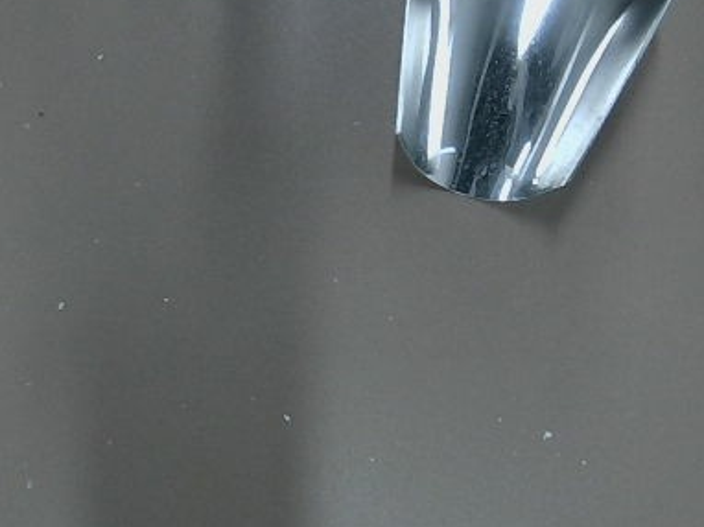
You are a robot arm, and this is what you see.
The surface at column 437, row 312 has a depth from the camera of 34 centimetres.
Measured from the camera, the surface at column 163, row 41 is 35 centimetres away.
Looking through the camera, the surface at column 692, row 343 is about 34 centimetres away.
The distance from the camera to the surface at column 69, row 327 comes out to 35 centimetres.
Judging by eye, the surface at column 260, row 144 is 35 centimetres from the camera.
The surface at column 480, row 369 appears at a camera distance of 34 centimetres.
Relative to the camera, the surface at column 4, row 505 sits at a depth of 35 centimetres.
